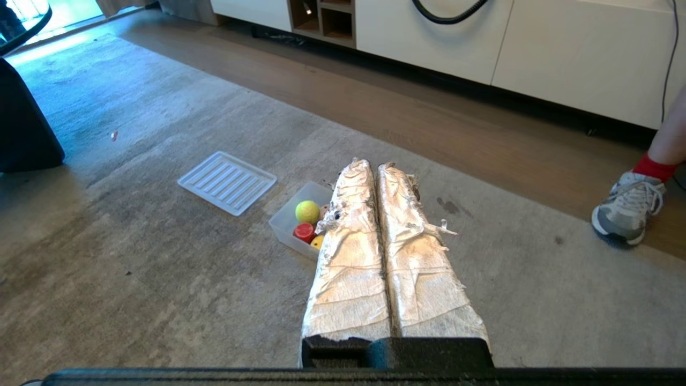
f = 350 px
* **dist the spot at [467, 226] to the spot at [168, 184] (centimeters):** 90.9
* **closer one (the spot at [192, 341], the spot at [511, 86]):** spot at [192, 341]
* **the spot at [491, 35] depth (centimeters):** 111.8
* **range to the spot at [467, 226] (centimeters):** 92.1
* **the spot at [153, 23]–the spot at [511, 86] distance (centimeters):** 211.1
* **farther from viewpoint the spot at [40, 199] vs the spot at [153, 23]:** spot at [153, 23]
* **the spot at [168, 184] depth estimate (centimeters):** 108.5
